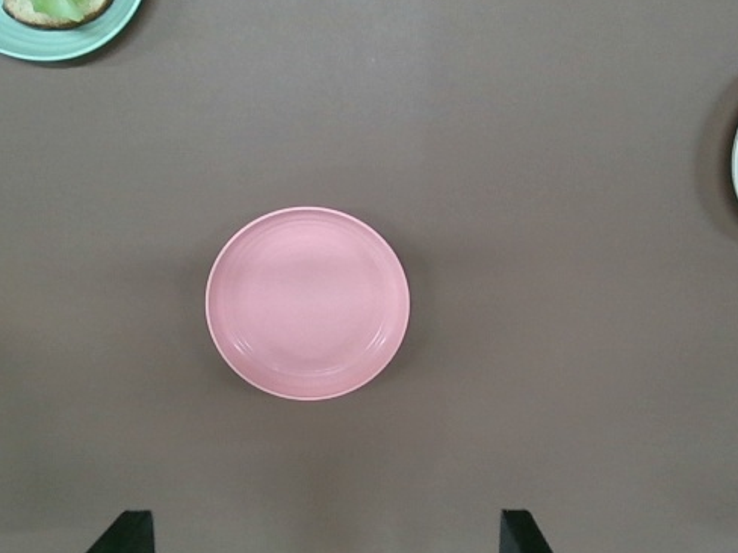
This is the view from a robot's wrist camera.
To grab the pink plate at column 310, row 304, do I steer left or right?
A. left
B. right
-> A. left
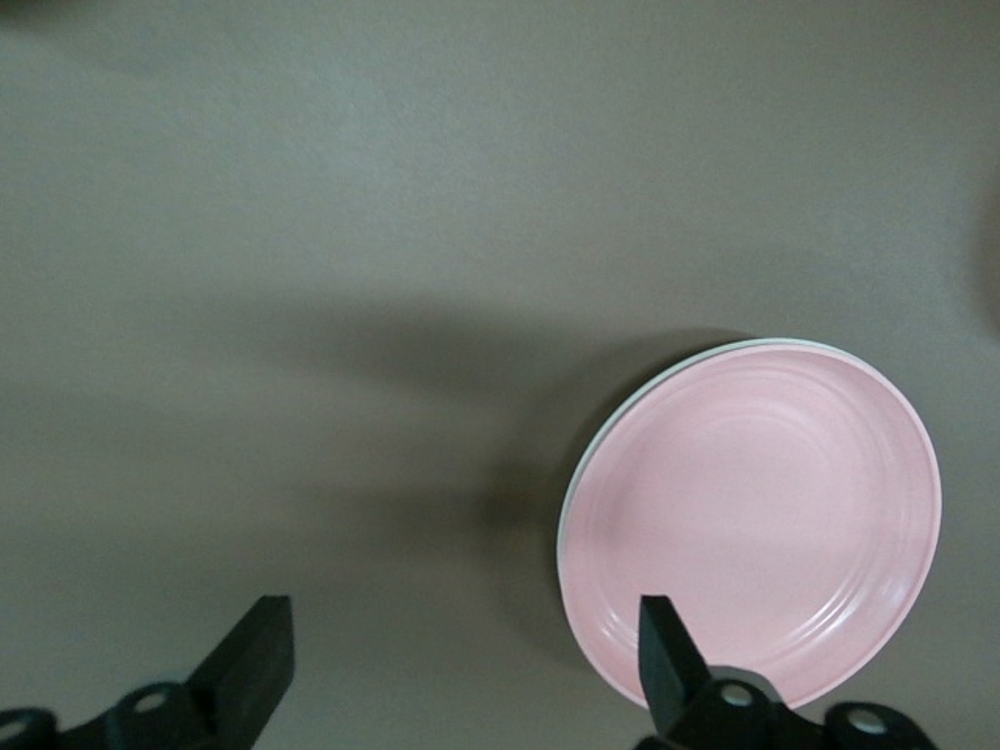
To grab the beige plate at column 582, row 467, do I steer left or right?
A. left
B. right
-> B. right
